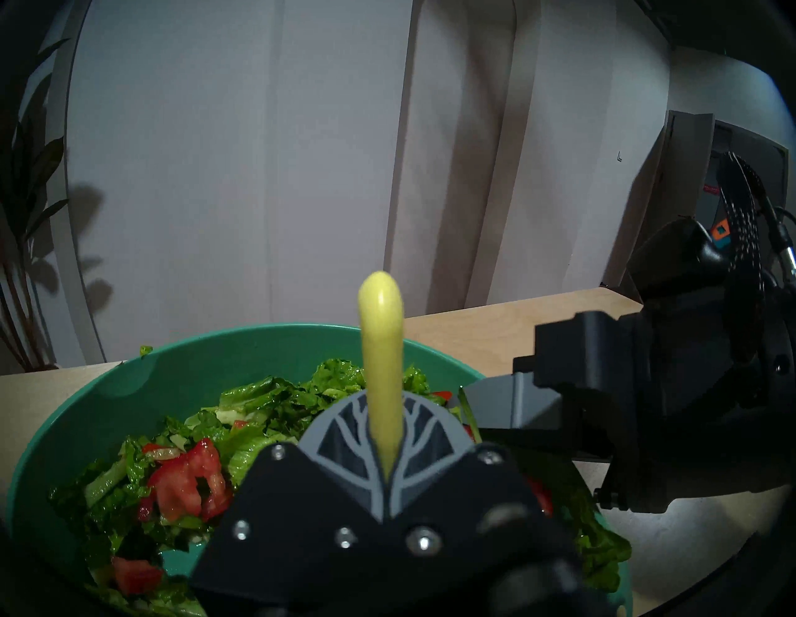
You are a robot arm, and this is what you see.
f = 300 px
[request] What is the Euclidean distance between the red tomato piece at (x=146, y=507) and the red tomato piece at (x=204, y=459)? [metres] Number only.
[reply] 0.042
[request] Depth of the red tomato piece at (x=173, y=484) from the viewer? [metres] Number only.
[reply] 0.125
